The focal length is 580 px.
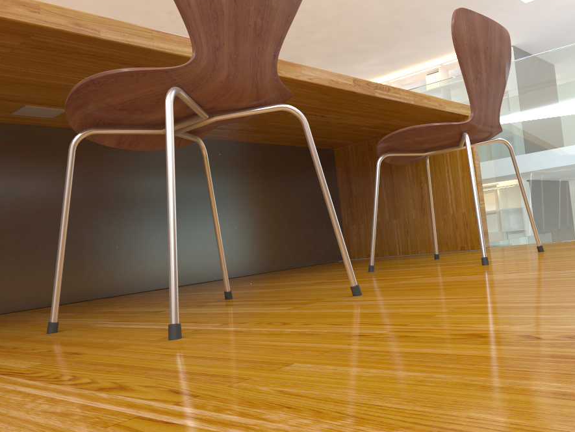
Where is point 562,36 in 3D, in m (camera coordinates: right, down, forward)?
(4.11, -2.68, 8.59)

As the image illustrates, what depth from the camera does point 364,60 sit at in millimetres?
8732

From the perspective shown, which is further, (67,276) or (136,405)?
(67,276)

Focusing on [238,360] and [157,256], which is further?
[157,256]

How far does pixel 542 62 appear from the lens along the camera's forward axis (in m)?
2.33

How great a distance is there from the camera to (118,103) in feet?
3.09

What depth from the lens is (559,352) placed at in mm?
444

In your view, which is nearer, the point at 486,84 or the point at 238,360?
the point at 238,360

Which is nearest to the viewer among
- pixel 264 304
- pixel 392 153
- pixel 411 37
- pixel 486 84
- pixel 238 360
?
pixel 238 360

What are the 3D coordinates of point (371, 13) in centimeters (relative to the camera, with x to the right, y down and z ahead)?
(104, -251, 718)

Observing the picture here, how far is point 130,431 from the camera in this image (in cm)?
37

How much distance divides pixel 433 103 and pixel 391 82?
7.97m

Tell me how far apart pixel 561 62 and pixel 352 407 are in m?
2.31

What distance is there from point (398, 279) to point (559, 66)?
4.82 ft

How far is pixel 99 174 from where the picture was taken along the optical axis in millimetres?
1938

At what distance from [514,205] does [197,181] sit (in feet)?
4.33

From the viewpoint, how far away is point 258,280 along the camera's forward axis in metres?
1.96

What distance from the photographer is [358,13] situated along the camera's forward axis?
7.19m

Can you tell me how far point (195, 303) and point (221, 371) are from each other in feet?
2.57

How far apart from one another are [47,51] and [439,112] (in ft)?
4.96

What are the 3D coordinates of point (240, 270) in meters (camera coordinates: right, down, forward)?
(-0.19, 0.22, 2.34)

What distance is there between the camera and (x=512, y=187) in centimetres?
241

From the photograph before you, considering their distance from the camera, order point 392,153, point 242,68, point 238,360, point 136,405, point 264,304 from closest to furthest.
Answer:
point 136,405 < point 238,360 < point 242,68 < point 264,304 < point 392,153
